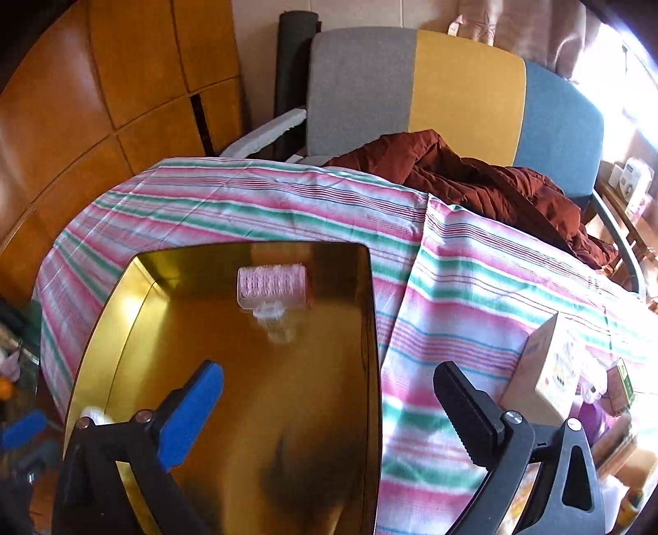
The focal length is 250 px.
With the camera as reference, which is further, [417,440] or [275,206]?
[275,206]

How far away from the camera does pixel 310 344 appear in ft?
0.718

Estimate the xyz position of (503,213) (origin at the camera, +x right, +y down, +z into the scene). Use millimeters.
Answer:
(327, -139, 375)

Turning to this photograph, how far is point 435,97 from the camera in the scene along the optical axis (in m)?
0.577

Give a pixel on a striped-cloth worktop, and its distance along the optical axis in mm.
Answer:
(288, 206), 344 mm

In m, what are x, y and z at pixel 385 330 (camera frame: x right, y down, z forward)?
(0.051, 0.038, 0.221)

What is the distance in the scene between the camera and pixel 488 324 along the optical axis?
21.8cm

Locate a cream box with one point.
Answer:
(547, 371)

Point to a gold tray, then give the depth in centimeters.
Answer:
(123,296), 22.4 centimeters

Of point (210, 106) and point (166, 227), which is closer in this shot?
point (166, 227)

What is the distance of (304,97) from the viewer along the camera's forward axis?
79.8cm

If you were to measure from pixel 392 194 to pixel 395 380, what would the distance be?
0.269 meters

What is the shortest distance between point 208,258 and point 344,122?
77.8 centimetres

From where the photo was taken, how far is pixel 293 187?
0.376 metres

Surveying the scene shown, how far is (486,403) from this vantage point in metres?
0.071

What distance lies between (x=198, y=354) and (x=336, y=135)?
870 mm

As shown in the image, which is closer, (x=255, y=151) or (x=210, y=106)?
(x=255, y=151)

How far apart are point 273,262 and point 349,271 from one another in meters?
0.074

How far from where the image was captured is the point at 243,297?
22.3 centimetres

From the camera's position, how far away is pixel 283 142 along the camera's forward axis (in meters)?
0.894
